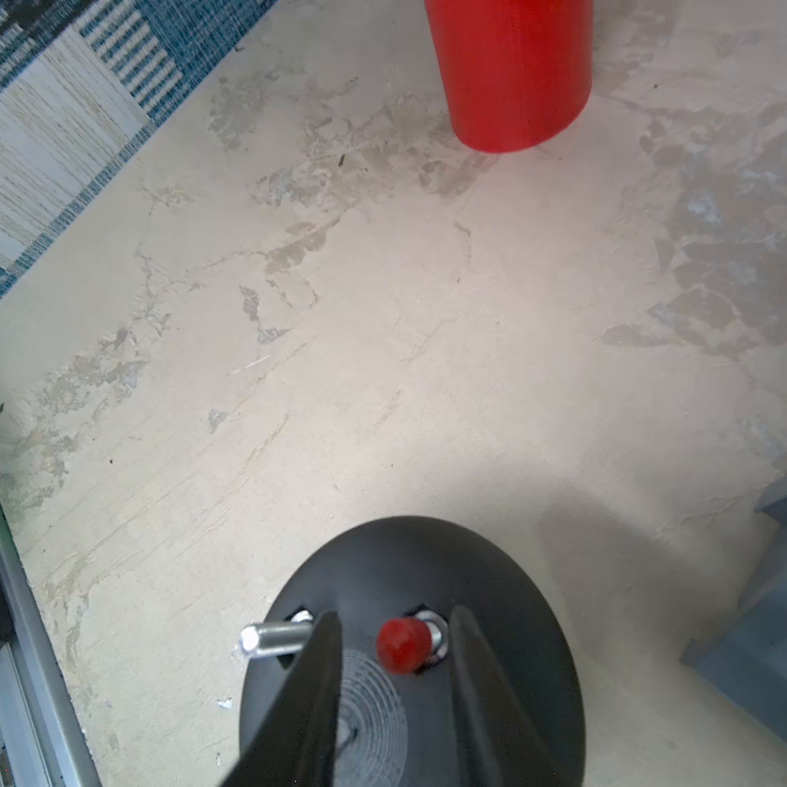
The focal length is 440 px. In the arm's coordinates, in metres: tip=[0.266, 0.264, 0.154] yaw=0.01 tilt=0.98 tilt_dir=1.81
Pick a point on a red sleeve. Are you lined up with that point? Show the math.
Red sleeve: at (404, 643)
Spot straight below the gripper: (421, 641)
Gap right in the image ~ -0.004 m
Gap up in the image ~ 0.000 m
Image right, in the arm's axes = (cos(yaw), sin(yaw)) = (cos(0.01), sin(0.01)) = (1.000, 0.010)
Image up, in the arm's axes = (-sin(yaw), cos(yaw)) = (-0.010, 1.000)
Move = gap right * image right + gap up * image up = -0.004 * (1.000, 0.010) + 0.000 * (-0.010, 1.000) = (-0.004, 0.000) m
Goal = tip + move = (0.266, 0.264) + (-0.004, 0.000) = (0.262, 0.264) m
Distance to move = sqrt((-0.004)**2 + 0.000**2) = 0.004 m
Lined up (within 0.02 m)? 0.004 < 0.02, so yes
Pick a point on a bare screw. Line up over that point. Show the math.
Bare screw: at (267, 640)
Spot straight below the gripper: (421, 641)
Gap right in the image ~ -0.041 m
Gap up in the image ~ 0.000 m
Image right, in the arm's axes = (cos(yaw), sin(yaw)) = (cos(0.01), sin(0.01)) = (1.000, 0.010)
Image up, in the arm's axes = (-sin(yaw), cos(yaw)) = (-0.010, 1.000)
Move = gap right * image right + gap up * image up = -0.041 * (1.000, 0.010) + 0.000 * (-0.010, 1.000) = (-0.041, 0.000) m
Goal = tip + move = (0.266, 0.264) + (-0.041, 0.000) = (0.225, 0.264) m
Distance to move = sqrt((-0.041)**2 + 0.000**2) = 0.041 m
Already lined up (within 0.02 m)? 0.041 >= 0.02, so no
